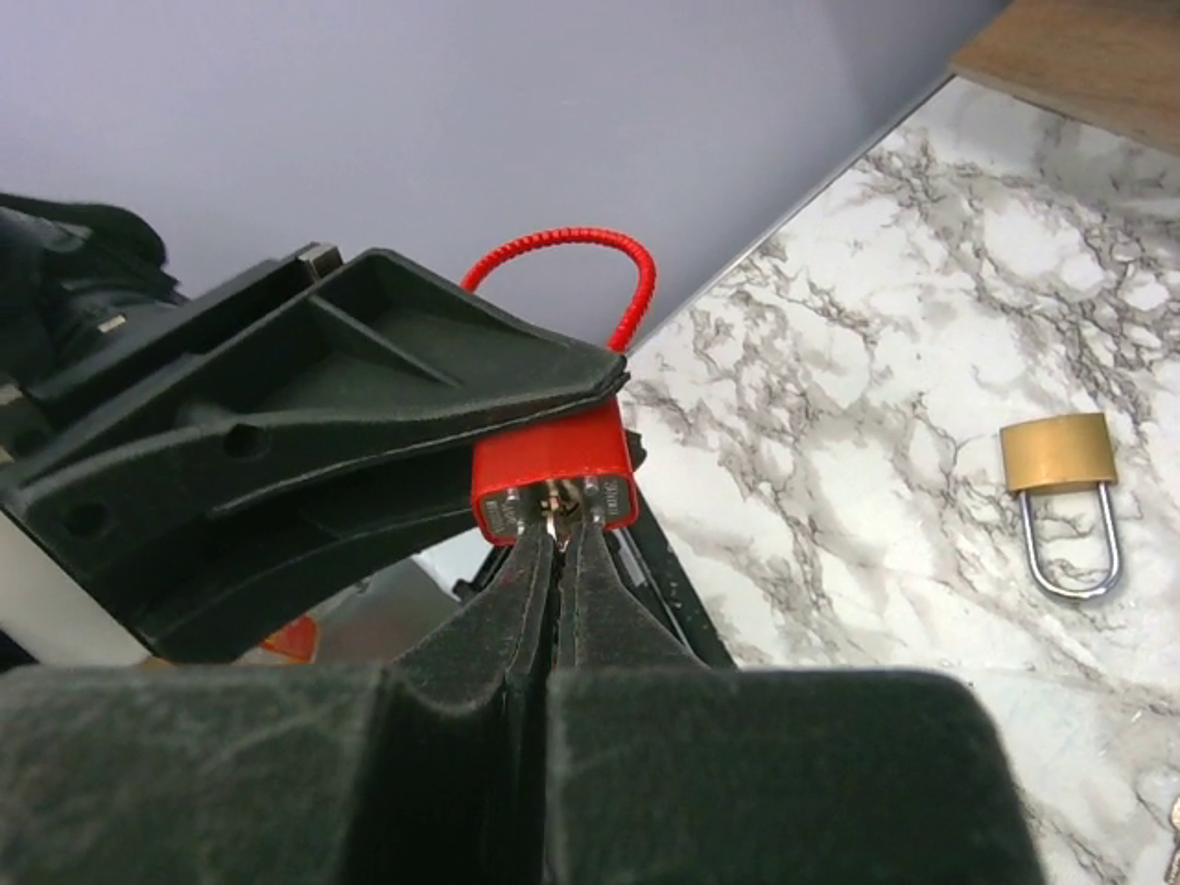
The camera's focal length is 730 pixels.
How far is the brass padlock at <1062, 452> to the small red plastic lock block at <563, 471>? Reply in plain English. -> In the real scene, the brass padlock at <1062, 452> and the small red plastic lock block at <563, 471> are separated by 40.5 cm, point to point.
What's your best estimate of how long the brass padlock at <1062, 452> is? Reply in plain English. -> Along its longest axis, the brass padlock at <1062, 452> measures 11.0 cm.
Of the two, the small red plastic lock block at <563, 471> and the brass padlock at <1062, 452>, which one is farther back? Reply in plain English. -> Between the small red plastic lock block at <563, 471> and the brass padlock at <1062, 452>, the greater distance from the camera belongs to the brass padlock.
